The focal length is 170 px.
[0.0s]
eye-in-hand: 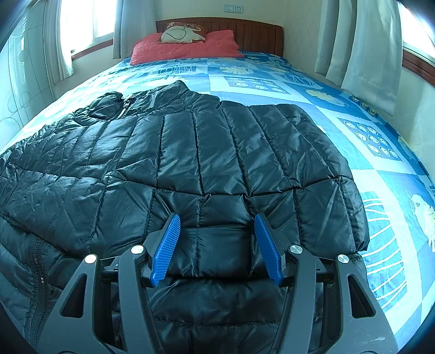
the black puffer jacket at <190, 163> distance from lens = 145 millimeters.
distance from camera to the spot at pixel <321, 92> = 448 millimeters.
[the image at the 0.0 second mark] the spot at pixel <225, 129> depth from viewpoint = 183 millimeters.
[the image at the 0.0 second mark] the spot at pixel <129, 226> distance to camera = 101 millimeters.
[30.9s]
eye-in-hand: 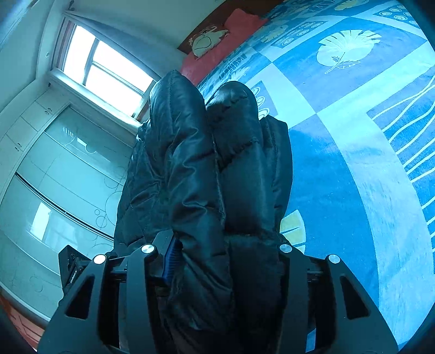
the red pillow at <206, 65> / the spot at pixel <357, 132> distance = 1194 millimeters.
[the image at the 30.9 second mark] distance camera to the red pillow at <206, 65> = 1009 millimeters.
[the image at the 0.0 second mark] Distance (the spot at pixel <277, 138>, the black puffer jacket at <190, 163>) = 93 millimeters.
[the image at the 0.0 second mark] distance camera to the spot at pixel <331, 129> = 249 millimeters.
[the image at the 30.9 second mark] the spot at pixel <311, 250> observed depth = 99 millimeters.
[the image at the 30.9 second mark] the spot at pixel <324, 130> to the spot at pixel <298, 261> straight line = 125 millimeters.
